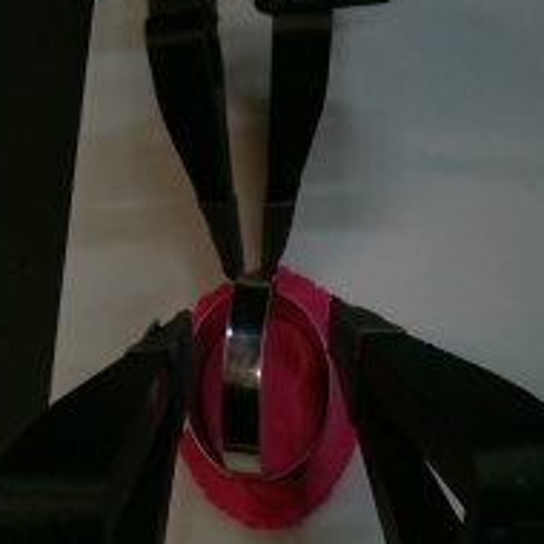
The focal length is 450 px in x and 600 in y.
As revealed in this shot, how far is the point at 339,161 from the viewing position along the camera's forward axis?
235mm

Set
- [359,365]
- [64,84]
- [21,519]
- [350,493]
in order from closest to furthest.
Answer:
[21,519] < [359,365] < [350,493] < [64,84]

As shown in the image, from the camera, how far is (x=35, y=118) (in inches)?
10.07

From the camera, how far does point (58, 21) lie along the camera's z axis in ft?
0.905

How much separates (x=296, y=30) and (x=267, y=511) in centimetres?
13.2

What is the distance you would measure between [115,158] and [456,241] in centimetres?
18.0

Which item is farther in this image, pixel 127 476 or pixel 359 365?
pixel 359 365

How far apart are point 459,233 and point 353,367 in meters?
0.120

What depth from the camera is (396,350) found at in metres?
0.108

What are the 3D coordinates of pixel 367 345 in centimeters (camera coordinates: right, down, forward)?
(2.4, 1.4, 11.4)

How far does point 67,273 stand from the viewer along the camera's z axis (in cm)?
22.7

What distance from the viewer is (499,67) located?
0.245m

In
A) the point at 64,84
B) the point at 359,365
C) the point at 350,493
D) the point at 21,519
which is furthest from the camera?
the point at 64,84

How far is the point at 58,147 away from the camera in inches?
9.81

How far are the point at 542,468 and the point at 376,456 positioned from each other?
46 mm

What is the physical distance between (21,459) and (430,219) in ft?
0.648

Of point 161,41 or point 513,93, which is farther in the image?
point 513,93

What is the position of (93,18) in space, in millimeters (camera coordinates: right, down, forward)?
(-113, -120, 274)

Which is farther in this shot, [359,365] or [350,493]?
[350,493]

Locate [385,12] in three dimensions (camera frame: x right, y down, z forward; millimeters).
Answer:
(64, -110, 260)

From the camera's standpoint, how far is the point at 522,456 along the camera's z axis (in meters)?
0.074

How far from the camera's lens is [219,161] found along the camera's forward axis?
0.161 meters
